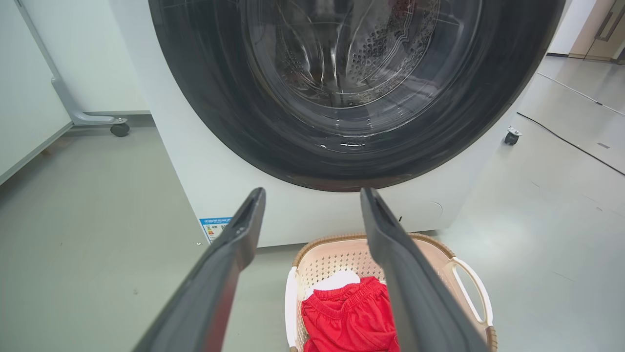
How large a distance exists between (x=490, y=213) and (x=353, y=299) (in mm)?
604

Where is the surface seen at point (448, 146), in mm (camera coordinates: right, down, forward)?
(227, -68, 396)

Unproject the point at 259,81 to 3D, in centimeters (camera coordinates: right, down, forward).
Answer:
(-7.4, -14.6, 32.5)

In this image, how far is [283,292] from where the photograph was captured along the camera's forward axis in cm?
51.8

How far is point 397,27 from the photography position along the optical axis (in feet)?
1.101

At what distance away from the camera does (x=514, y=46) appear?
313 mm

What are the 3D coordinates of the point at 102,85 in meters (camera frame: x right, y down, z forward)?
(-0.878, -0.423, 0.944)

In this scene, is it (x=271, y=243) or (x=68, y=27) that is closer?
(x=271, y=243)

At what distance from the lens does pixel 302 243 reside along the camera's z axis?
1.999 ft

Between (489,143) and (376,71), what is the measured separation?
27.2 cm

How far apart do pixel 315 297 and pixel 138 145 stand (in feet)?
3.071

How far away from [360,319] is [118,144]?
1.088m

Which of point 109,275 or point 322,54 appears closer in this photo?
point 322,54

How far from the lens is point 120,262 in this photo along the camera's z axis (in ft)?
1.786

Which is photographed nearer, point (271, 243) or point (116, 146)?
point (271, 243)

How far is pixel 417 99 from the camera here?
1.279 feet

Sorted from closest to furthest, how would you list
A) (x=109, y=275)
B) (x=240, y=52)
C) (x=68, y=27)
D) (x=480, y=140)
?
(x=240, y=52) → (x=480, y=140) → (x=109, y=275) → (x=68, y=27)

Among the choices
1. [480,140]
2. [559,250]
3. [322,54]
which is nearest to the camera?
[322,54]

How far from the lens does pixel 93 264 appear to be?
53.6 cm

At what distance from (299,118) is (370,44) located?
15.2 centimetres

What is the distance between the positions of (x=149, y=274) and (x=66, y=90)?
3.200ft

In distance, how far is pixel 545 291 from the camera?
559 mm

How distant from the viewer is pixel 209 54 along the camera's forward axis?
279 millimetres
